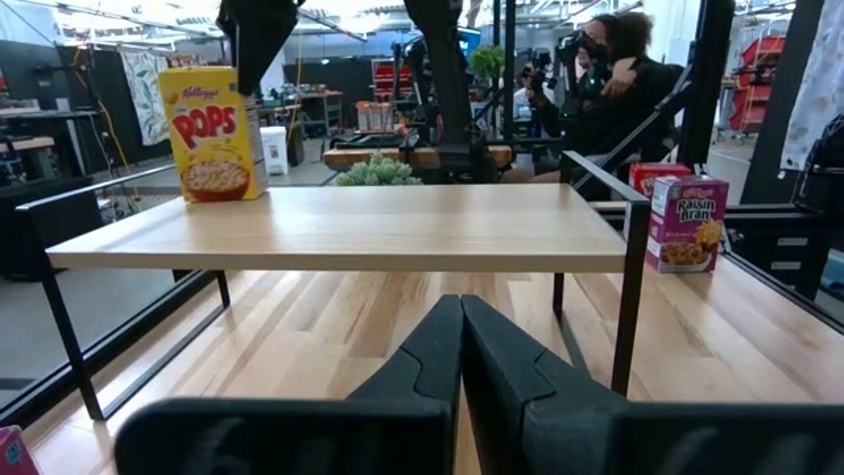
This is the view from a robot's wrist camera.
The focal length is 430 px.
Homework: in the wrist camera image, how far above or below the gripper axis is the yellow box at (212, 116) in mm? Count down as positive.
-32
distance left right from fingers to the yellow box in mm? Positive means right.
-192
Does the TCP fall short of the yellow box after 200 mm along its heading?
yes
